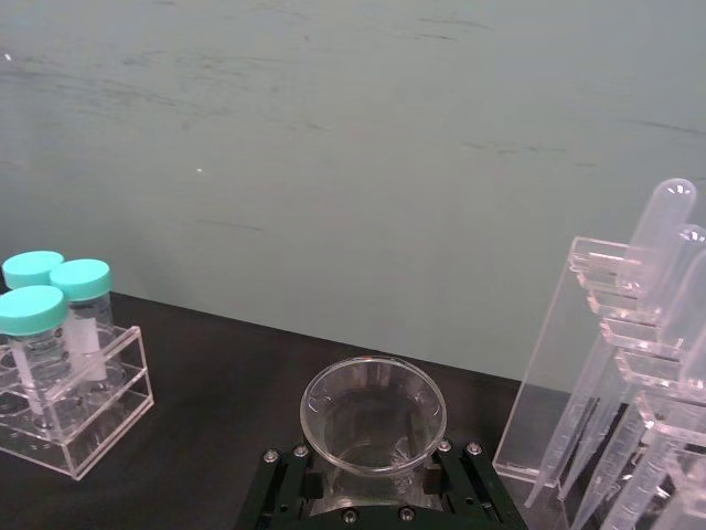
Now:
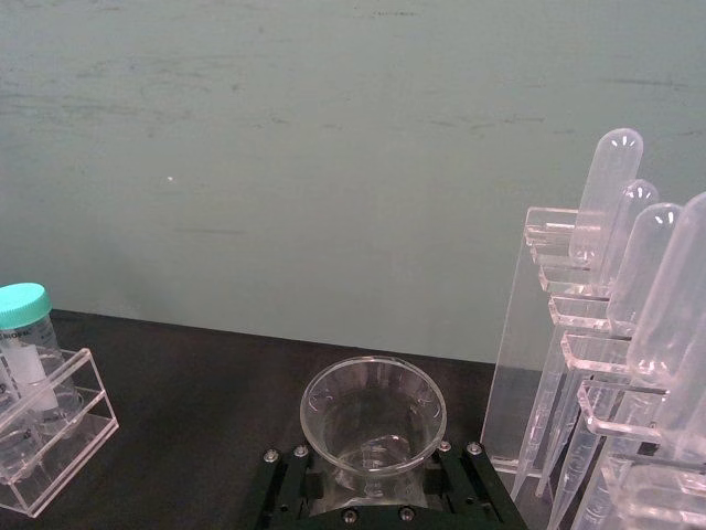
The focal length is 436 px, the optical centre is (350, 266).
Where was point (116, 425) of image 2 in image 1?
[151, 403]
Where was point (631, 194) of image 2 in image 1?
[686, 237]
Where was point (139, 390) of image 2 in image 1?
[171, 371]
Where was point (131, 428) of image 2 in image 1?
[164, 407]
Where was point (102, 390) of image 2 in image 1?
[144, 367]
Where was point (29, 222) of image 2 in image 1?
[53, 199]
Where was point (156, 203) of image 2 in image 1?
[182, 193]
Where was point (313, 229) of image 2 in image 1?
[334, 233]
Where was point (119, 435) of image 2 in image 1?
[153, 412]
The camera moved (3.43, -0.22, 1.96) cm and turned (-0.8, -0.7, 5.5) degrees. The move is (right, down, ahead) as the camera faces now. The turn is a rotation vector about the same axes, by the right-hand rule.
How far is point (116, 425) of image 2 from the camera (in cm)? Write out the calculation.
Match in image 1: (151, 403)
Lens distortion: small
With the camera's turn undone = (151, 403) rotated by (0.8, 0.7, -5.5) degrees = (172, 414)
Shift in x = 172 - 116 = 56 px
Pixels from centre = 172 - 350 = -178 px
Depth = (focal length × move right - pixels from centre × move ahead) / shift = (436 × 3.43 - (-178) × 1.96) / 56 = (1495.48 - (-348.88)) / 56 = 1844.36 / 56 = 32.9 cm
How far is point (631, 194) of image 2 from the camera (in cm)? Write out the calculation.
Match in image 1: (686, 237)
Lens distortion: small
With the camera's turn undone = (686, 237) rotated by (0.8, 0.7, -5.5) degrees = (690, 198)
Shift in x = 690 - 631 = 59 px
Pixels from centre = 690 - 350 = 340 px
Depth = (focal length × move right - pixels from centre × move ahead) / shift = (436 × 3.43 - 340 × 1.96) / 59 = (1495.48 - 666.4) / 59 = 829.08 / 59 = 14.1 cm
